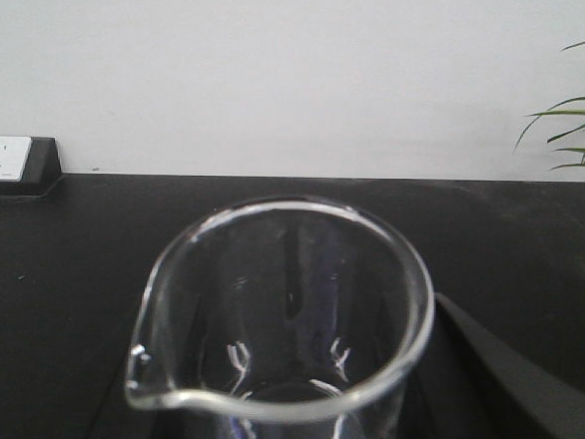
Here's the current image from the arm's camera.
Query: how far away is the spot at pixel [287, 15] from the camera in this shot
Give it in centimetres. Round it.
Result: 75 cm
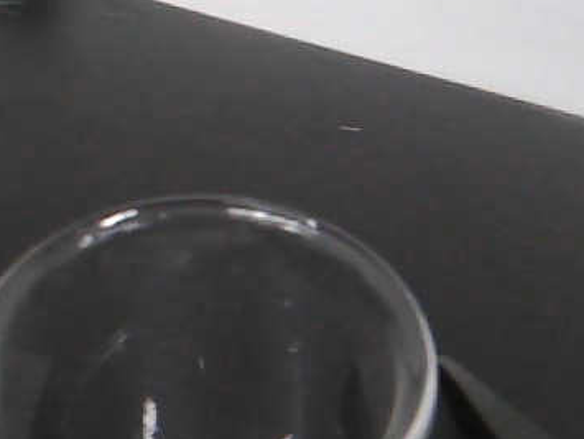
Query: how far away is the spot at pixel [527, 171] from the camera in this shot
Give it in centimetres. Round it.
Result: 55 cm
